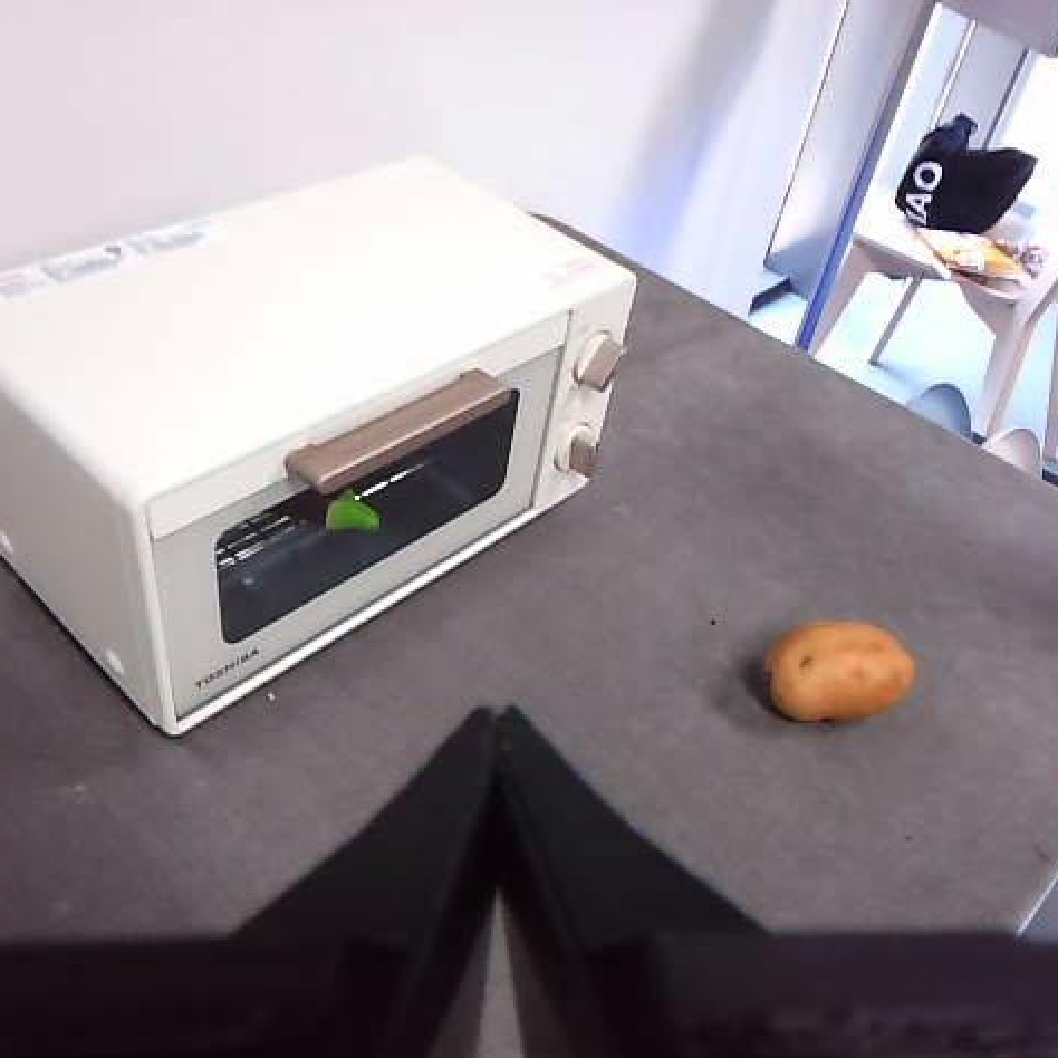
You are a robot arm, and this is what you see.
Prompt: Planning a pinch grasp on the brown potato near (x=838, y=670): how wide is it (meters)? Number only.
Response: 0.064

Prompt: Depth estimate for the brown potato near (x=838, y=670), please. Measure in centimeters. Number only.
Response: 62.0

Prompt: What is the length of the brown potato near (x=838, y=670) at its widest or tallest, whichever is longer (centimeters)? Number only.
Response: 9.2

